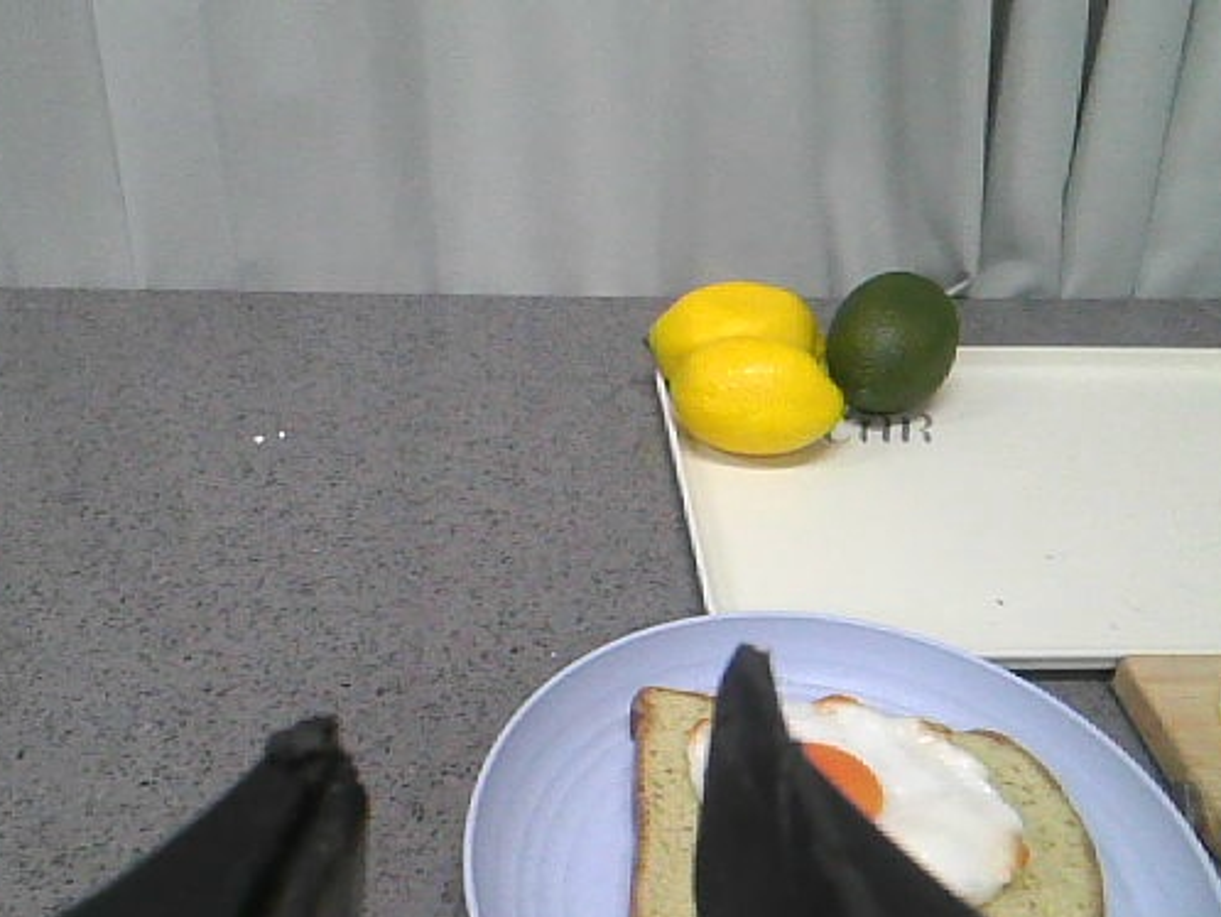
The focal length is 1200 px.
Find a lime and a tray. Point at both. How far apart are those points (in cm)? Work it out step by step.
Lime: at (893, 339), depth ~ 60.6 cm
Tray: at (994, 516), depth ~ 56.6 cm
Gap in the image plane ~ 9.6 cm
Depth gap = 60.6 - 56.6 = 4.0 cm
Distance = sqrt(gap in the image plane**2 + depth gap**2) = sqrt(9.6**2 + 4.0**2) = 10.4 cm
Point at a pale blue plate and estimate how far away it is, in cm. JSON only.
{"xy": [552, 910], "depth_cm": 36.6}
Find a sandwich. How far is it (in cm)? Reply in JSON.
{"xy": [932, 798], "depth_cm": 37.6}
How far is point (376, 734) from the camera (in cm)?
44.2
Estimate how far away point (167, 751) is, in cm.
43.2
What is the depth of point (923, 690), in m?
0.44
